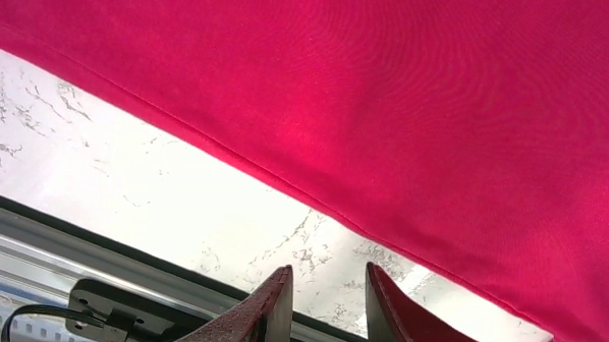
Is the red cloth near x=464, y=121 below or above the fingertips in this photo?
above
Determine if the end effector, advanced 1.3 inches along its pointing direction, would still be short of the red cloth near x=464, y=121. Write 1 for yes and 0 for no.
1
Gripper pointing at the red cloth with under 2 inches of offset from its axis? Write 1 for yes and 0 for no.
0
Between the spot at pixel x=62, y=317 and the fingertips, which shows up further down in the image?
the spot at pixel x=62, y=317
